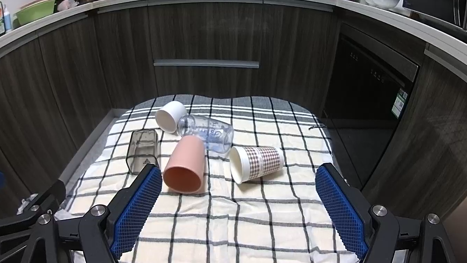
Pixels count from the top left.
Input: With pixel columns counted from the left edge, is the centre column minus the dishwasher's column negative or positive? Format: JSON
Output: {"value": "negative"}
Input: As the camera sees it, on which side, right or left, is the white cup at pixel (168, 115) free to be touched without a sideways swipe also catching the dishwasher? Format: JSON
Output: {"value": "left"}
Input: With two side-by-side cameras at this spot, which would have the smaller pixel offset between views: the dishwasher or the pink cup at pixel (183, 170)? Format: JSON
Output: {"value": "the dishwasher"}
